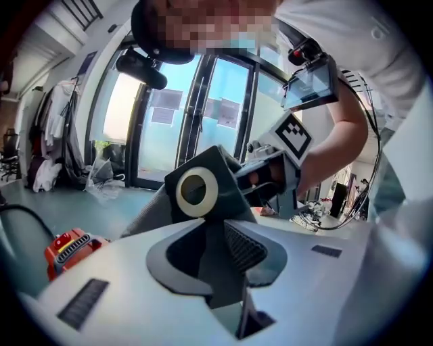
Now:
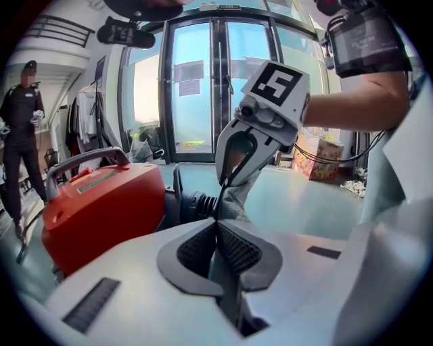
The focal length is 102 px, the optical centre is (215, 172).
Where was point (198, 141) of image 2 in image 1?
[161, 170]
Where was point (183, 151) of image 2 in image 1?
[145, 177]
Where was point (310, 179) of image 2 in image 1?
[261, 215]
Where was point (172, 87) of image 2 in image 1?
[147, 110]
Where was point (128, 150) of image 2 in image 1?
[90, 163]
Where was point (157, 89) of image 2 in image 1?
[131, 107]
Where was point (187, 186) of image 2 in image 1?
hidden
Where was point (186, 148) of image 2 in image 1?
[148, 174]
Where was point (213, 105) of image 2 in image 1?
[181, 139]
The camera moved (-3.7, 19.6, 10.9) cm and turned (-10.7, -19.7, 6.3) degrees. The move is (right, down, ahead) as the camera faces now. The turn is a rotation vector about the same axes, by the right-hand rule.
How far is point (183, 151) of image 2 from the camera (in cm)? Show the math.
In image 1: (145, 177)
Lens distortion: too large to triangulate
Estimated depth ~ 150.3 cm
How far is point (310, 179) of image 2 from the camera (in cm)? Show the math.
In image 1: (261, 215)
Lens distortion: too large to triangulate
Estimated depth ~ 101.0 cm
